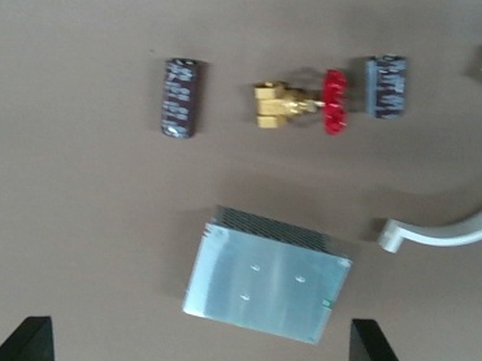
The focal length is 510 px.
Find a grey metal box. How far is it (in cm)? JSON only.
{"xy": [266, 290], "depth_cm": 45.4}
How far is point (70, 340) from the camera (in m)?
0.527
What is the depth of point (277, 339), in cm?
51.9
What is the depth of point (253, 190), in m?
0.462
